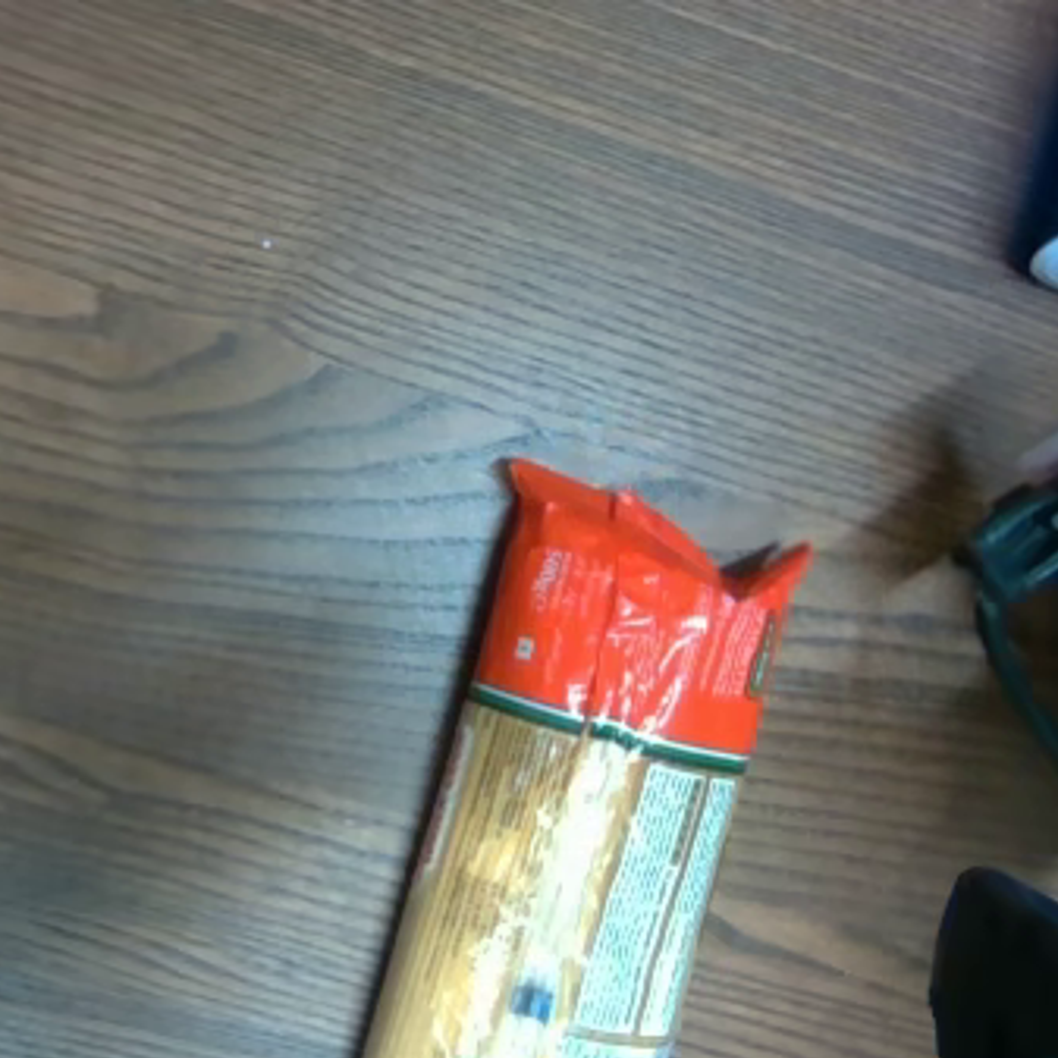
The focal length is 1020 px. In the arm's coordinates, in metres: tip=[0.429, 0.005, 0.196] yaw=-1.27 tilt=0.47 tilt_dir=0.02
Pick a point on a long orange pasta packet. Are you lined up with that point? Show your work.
Long orange pasta packet: at (585, 849)
Going straight down, the gripper lands at: (282, 682)
Offset right in the picture ≈ 0.079 m
Offset up in the picture ≈ -0.041 m
Picture right, in the arm's axes = (cos(yaw), sin(yaw)) = (cos(-1.27), sin(-1.27)) = (0.296, -0.955)
Picture up, in the arm's axes = (-sin(yaw), cos(yaw)) = (0.955, 0.296)
Move = offset right × picture right + offset up × picture up = 0.079 × (0.296, -0.955) + (-0.041) × (0.955, 0.296) = (-0.016, -0.088) m
Goal = tip + move = (0.429, 0.005) + (-0.016, -0.088) = (0.413, -0.083) m
Distance to move = √((-0.016)² + (-0.088)²) = 0.089 m
Lined up (within 0.02 m)? 0.089 ≥ 0.02, so no
